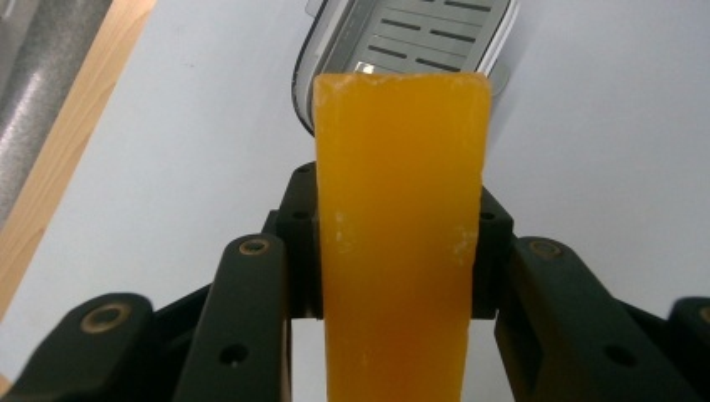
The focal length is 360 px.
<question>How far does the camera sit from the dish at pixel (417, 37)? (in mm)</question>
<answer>Maybe 187 mm.</answer>
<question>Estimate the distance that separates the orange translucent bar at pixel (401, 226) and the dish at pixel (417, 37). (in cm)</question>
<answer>They're about 14.6 cm apart.</answer>
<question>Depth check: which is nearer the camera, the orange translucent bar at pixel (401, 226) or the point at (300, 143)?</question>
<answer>It looks like the orange translucent bar at pixel (401, 226) is nearer.</answer>
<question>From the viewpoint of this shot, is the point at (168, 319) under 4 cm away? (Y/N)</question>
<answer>N</answer>
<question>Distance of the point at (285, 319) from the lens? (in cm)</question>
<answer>6.1 cm or so.</answer>
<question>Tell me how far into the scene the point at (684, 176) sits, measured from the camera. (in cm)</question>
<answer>Looks like 19.3 cm.</answer>
